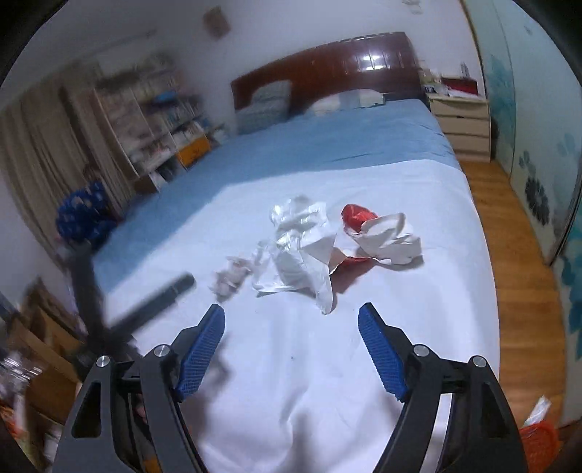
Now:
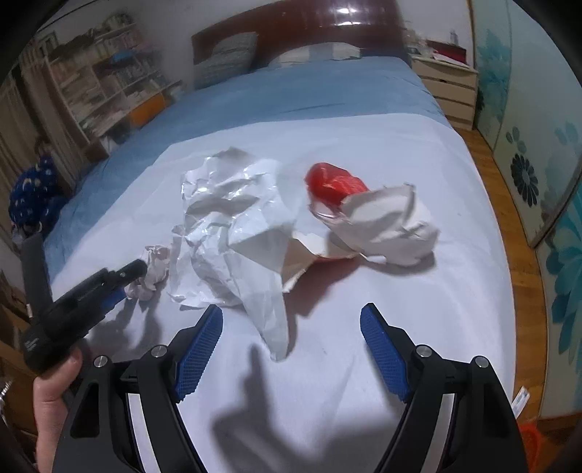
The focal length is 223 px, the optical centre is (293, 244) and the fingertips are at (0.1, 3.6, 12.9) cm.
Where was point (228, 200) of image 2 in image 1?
[301, 223]
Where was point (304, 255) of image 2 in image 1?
[340, 256]
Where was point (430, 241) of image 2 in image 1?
[415, 245]
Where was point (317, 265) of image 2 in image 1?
[347, 264]
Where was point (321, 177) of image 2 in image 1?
[350, 212]
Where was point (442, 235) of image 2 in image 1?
[423, 242]
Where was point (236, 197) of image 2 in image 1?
[305, 222]
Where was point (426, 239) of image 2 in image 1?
[411, 243]
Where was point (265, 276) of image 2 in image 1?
[319, 265]
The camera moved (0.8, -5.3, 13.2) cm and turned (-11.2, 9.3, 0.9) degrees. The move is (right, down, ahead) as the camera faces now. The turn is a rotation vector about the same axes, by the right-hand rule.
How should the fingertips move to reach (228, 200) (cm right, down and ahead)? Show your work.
In image 1: (301, 223)
Lens distortion: too large to triangulate
Depth ≈ 16.2 cm
Right of the camera ≈ -4.9 cm
Down from the camera ≈ -3.4 cm
From the fingertips = (right, down, depth) - fingertips = (-4.9, -3.4, 16.2) - (0.1, 3.6, 12.9) = (-5.0, -7.0, 3.3) cm
Between the fingers? no
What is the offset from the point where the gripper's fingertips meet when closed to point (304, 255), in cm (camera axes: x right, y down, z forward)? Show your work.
In image 1: (340, 256)
Lens distortion: small
With the camera's turn undone = (340, 256) rotated by (11.2, -9.3, -0.9) degrees = (303, 212)
Parallax in y = 212 - 255 = -43 px
Pixels from centre = 212 - 244 = -32 px
Depth = (focal length * move down - pixels from centre * move ahead) / parallax = (223 * (-5.3) - (-32) * 13.2) / (-43) = (-1181.9 - (-422.4)) / (-43) = -759.5 / (-43) = 17.7 cm
Right of the camera = (x - centre x) * depth / focal length = (304 - 293) * 17.7 / 223 = 0.9 cm
Down from the camera = (y - centre y) * depth / focal length = (255 - 244) * 17.7 / 223 = 0.9 cm
From the fingertips = (right, down, depth) - fingertips = (0.9, 0.9, 17.7) - (0.1, 3.6, 12.9) = (0.8, -2.7, 4.8) cm
Between the fingers? no
